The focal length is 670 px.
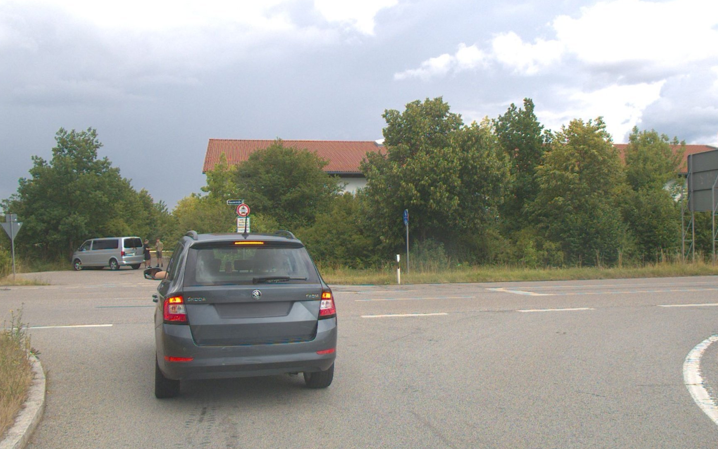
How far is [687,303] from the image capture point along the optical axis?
43.6ft

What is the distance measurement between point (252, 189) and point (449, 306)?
1044 inches

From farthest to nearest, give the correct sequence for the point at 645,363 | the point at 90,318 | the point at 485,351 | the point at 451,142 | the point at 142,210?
the point at 142,210, the point at 451,142, the point at 90,318, the point at 485,351, the point at 645,363

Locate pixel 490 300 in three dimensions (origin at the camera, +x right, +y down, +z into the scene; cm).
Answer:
(297, 164, 1507)

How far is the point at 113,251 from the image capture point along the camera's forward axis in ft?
134

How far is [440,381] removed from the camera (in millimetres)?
6819

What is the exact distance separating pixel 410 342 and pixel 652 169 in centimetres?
3344

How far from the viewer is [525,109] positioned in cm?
4167

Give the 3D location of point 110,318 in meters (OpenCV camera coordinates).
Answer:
(-4.79, 1.71, 12.86)

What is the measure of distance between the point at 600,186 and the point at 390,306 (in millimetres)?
24262

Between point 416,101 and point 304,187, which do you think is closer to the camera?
point 416,101

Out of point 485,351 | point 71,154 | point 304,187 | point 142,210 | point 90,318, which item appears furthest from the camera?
point 142,210

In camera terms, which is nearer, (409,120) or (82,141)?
(409,120)

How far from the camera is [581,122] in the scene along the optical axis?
36.2 m

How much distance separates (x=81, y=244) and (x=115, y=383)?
1851 inches

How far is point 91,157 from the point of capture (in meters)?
45.8

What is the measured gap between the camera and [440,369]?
24.3 feet

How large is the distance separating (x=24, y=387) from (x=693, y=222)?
29380mm

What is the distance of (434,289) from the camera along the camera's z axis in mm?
19666

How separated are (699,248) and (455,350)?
102 ft

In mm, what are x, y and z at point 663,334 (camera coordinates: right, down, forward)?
(4279, 1482, 9384)

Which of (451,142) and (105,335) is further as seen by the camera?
(451,142)

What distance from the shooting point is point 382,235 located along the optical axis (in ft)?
105
